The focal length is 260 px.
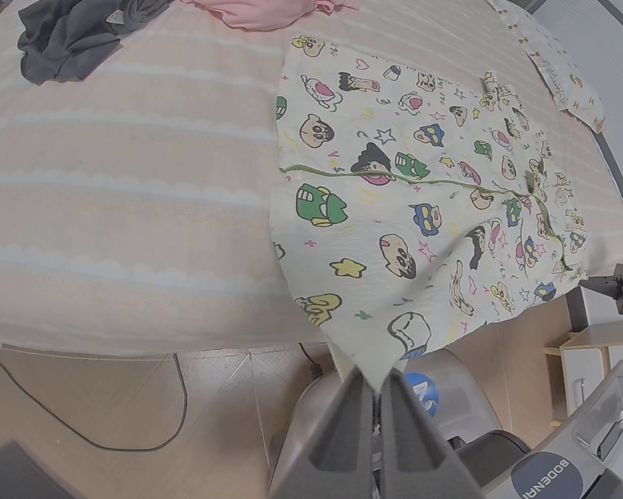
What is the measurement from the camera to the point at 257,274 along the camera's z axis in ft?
0.760

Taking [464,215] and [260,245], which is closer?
[260,245]

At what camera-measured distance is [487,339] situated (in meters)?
0.731

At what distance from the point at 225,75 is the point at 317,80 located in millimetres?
115

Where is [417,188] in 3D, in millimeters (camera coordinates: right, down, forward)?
(118, -69, 275)

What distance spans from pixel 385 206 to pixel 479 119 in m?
0.300

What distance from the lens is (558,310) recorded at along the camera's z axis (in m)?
0.847

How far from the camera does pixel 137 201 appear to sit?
220 mm

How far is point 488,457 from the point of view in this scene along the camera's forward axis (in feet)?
0.791

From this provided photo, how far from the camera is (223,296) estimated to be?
0.225 m

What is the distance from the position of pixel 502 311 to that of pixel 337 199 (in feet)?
0.762

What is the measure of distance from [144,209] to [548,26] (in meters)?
1.783

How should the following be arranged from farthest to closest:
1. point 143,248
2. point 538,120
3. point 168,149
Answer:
point 538,120
point 168,149
point 143,248

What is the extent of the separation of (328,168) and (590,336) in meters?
1.198

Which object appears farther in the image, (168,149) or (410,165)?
(410,165)

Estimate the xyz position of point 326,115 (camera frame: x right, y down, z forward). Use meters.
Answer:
(0.012, -0.159, 0.289)

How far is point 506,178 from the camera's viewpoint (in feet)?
1.102

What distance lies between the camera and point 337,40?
343mm

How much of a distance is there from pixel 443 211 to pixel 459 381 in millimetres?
364

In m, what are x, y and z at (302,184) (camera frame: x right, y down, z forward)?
(-0.009, -0.063, 0.252)

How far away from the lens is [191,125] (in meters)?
0.250

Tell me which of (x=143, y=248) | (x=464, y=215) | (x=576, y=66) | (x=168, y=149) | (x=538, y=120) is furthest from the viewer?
(x=576, y=66)

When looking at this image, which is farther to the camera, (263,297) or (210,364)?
(210,364)
